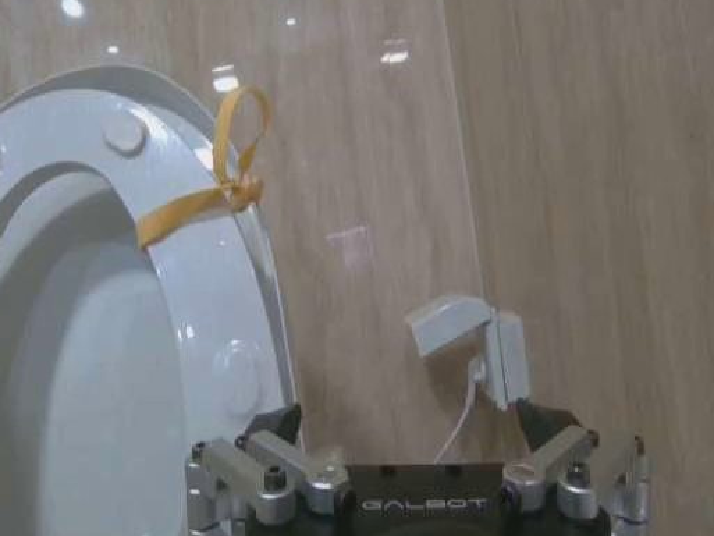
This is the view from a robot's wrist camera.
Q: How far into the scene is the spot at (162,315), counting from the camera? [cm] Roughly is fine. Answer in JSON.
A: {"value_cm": 46}
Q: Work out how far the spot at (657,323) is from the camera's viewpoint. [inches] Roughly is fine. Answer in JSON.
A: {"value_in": 14}
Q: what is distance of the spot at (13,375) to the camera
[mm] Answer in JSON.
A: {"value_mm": 445}
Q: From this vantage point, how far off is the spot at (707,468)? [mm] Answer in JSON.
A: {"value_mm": 309}
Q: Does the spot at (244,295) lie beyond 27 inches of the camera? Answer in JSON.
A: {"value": false}
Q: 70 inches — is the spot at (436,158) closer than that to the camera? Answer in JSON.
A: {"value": true}
